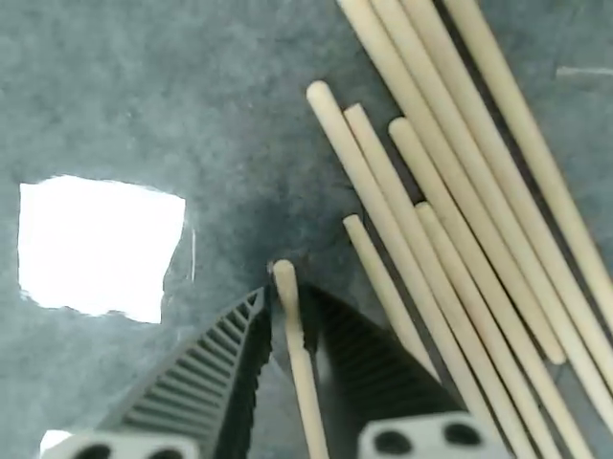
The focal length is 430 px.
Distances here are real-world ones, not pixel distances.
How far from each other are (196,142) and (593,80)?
0.328 feet

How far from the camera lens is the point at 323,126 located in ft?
0.348

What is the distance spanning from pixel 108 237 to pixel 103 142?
2.5 centimetres

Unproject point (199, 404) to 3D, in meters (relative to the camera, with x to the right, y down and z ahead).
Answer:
(-0.020, 0.033, 0.084)

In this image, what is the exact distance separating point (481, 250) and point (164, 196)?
0.087 metres

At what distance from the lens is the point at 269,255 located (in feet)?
0.387

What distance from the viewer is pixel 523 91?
0.353 feet

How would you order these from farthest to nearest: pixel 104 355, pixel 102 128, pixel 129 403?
pixel 104 355 → pixel 102 128 → pixel 129 403

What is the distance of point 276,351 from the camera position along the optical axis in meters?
0.127

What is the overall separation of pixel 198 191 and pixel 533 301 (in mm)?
98

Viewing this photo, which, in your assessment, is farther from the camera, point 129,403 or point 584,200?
point 584,200

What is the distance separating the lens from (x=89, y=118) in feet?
0.338

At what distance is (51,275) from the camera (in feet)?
0.380

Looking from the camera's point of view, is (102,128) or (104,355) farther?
(104,355)

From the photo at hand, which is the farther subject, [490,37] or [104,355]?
[104,355]

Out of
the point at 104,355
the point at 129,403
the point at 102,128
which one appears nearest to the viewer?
the point at 129,403

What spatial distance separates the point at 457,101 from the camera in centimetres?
10.4

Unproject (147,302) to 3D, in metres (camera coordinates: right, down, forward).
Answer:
(-0.043, 0.020, 0.120)

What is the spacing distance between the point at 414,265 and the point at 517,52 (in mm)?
58

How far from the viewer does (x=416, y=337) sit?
125 mm

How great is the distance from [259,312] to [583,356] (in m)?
0.101

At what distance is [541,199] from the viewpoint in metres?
0.117

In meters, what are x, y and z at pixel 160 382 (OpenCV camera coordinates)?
(-0.030, 0.031, 0.089)
